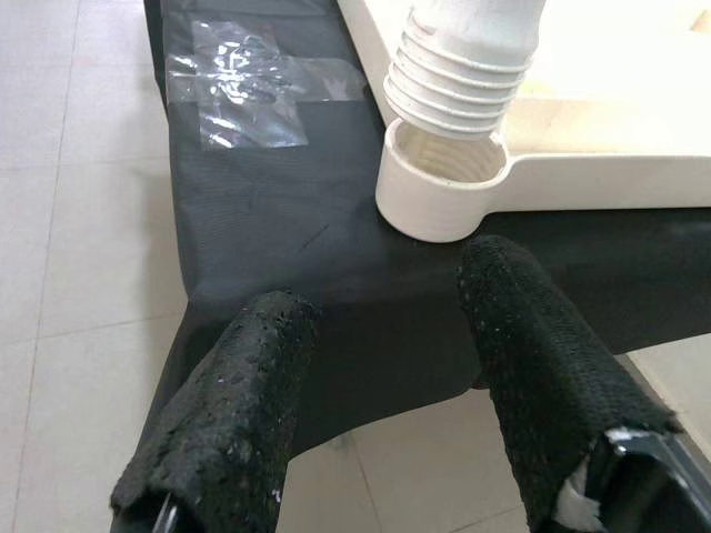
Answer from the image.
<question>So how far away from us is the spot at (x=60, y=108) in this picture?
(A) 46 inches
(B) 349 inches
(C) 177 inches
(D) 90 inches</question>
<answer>(A) 46 inches</answer>
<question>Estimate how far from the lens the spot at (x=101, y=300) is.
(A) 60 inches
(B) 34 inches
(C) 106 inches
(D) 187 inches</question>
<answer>(B) 34 inches</answer>
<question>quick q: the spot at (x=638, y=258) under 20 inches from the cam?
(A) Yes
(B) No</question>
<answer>(A) Yes</answer>
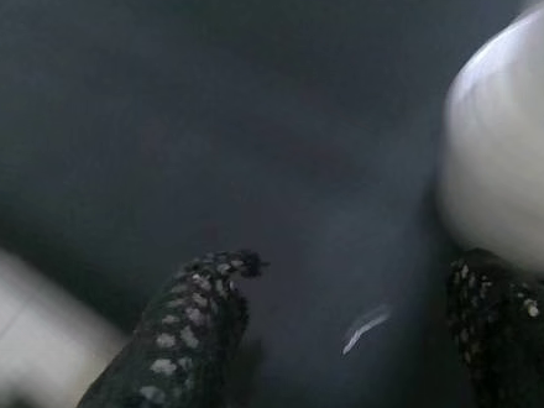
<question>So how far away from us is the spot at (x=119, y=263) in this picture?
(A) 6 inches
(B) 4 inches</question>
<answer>(A) 6 inches</answer>
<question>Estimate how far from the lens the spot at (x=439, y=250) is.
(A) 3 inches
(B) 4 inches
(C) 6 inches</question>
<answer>(C) 6 inches</answer>
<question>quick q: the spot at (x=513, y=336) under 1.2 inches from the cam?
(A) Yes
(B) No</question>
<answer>(B) No</answer>
